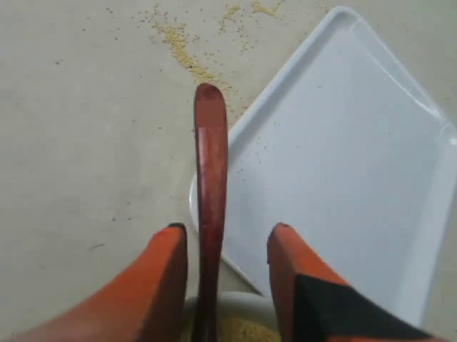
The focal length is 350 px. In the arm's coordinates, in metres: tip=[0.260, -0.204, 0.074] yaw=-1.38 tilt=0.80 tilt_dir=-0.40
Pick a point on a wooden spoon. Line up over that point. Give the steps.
Wooden spoon: pixel (210, 258)
Where the gripper would land: (154, 251)
Error right in the image ≈ -0.014 m (measured parallel to the ground, though from here the point appears right of the landing spot)
Error up in the image ≈ -0.003 m
Image right, in the arm's axes = (cos(yaw), sin(yaw)) = (cos(-1.38), sin(-1.38)) = (0.190, -0.982)
Image up, in the arm's axes = (-sin(yaw), cos(yaw)) = (0.982, 0.190)
Move = error right × image right + error up × image up = -0.014 × (0.190, -0.982) + (-0.003) × (0.982, 0.190) = (-0.006, 0.013) m
New position = tip + move = (0.260, -0.204) + (-0.006, 0.013) = (0.254, -0.191) m
Distance to move = √((-0.006)² + 0.013²) = 0.014 m
Lined up already (within 0.02 m)? 0.014 < 0.02, so yes
